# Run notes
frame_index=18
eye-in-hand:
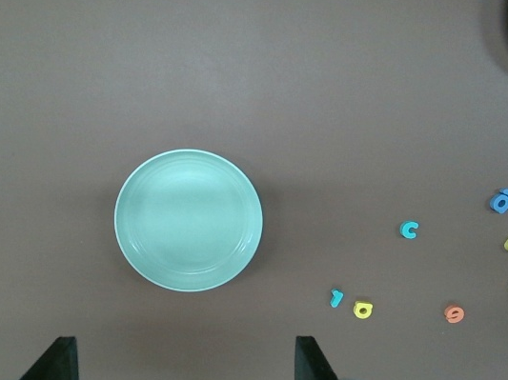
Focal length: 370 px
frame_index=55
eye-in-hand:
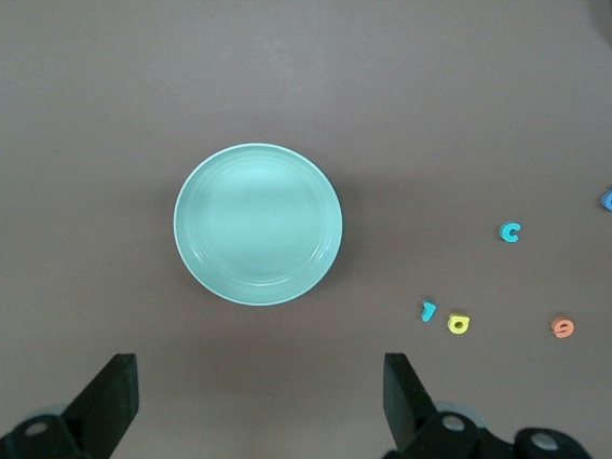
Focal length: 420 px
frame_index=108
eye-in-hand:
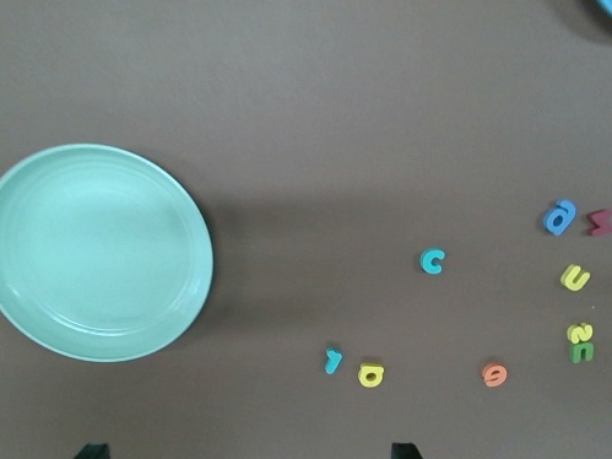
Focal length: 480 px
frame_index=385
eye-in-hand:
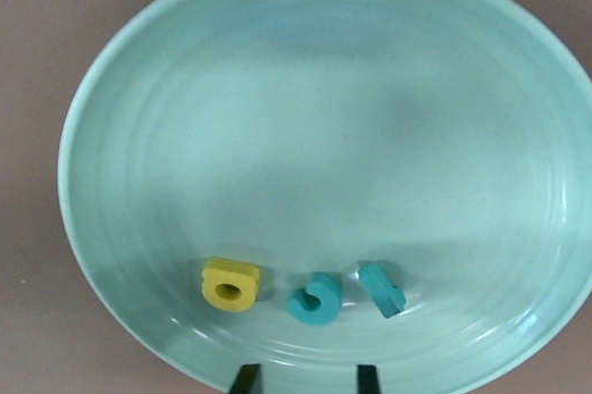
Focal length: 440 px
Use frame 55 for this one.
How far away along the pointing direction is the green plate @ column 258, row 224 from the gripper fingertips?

approx. 350 millimeters

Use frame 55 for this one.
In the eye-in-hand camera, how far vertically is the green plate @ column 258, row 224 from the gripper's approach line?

up: 8 millimeters

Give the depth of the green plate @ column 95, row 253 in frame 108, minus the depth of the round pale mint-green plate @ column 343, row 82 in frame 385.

284 millimeters

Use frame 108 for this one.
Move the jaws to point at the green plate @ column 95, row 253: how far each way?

left: 160 millimeters, up: 57 millimeters

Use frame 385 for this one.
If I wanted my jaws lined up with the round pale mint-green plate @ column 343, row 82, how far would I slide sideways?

right: 13 millimeters

